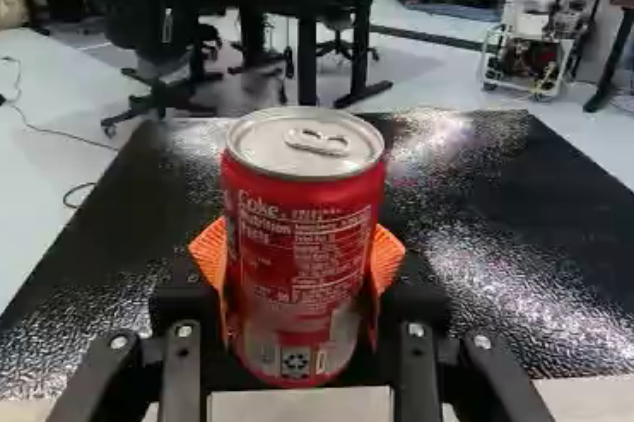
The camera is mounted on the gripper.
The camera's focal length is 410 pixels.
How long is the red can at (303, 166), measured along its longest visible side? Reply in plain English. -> close to 11.2cm
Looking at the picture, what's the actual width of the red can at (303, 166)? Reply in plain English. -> Probably around 5.0cm.
